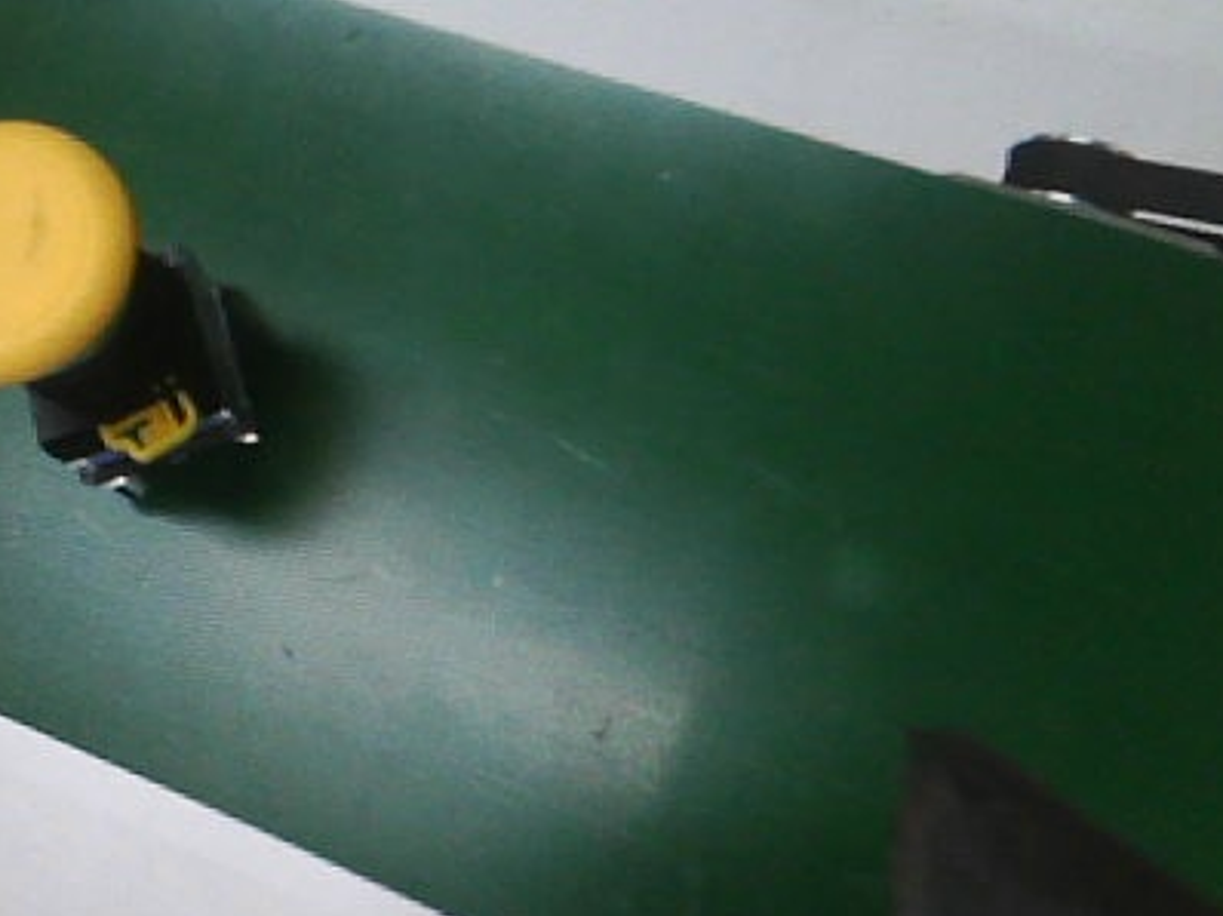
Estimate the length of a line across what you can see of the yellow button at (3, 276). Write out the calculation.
Actual span ~ 3.5 cm
Endpoints: (3, 121), (3, 385)
Span in pixels = 385 - 121 = 264 px
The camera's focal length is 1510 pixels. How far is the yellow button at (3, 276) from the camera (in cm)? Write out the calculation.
Distance = focal length * actual span / span in pixels = 1510 * 3.5 / 264 = 20.0 cm
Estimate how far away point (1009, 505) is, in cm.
25.0
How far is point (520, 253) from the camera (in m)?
0.272
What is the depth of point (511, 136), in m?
0.277
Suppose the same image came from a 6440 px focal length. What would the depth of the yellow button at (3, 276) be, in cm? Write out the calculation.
Distance = focal length * actual span / span in pixels = 6440 * 3.5 / 264 = 85.4 cm
